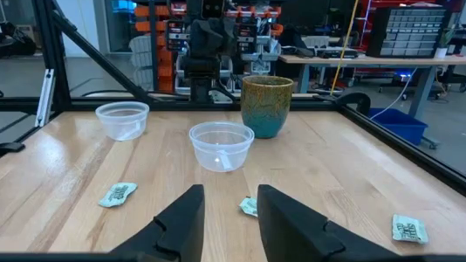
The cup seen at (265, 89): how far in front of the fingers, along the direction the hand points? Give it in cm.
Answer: 41.9 centimeters.
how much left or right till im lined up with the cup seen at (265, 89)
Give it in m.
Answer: 0.103 meters to the right.
